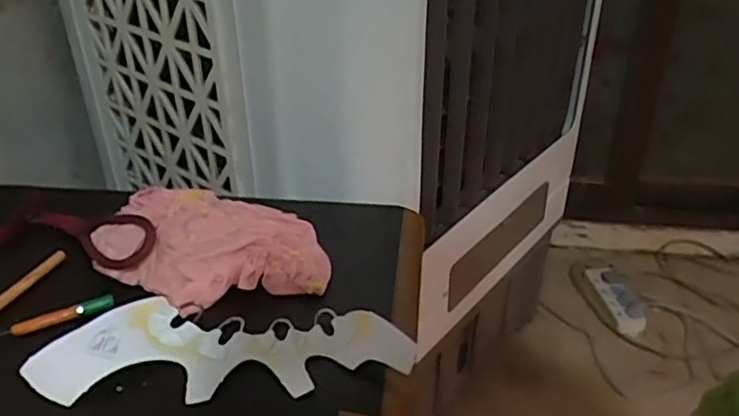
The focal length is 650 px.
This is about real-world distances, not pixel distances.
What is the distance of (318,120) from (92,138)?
42.5 centimetres

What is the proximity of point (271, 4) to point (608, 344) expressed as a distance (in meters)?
1.03

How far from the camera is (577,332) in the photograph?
4.338 ft

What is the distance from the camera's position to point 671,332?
1343 mm

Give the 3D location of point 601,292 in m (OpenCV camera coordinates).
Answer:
(0.503, 0.183, 1.404)

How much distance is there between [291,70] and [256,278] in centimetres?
26.1

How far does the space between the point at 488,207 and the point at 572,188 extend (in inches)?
21.01

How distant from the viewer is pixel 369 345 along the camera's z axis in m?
0.42

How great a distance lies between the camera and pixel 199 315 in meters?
0.46

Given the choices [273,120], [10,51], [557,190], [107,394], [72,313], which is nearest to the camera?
[107,394]

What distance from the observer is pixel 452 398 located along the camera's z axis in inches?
45.16

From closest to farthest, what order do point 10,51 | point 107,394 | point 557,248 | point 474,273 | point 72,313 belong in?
1. point 107,394
2. point 72,313
3. point 10,51
4. point 474,273
5. point 557,248

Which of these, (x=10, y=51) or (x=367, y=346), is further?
(x=10, y=51)

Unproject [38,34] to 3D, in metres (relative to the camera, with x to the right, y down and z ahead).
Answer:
(-0.439, -0.230, 0.860)

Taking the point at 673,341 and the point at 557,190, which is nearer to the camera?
the point at 557,190

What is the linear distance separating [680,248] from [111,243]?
1.32 metres

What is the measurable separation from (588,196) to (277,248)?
1.06 meters

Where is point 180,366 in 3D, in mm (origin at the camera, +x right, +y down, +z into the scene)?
(-123, 103, 421)

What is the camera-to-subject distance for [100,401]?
0.40 meters

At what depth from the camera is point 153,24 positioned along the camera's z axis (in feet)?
2.31

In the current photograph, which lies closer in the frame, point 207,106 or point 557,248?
point 207,106

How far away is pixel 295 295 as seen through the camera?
479 mm

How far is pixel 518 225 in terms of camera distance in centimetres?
106.4
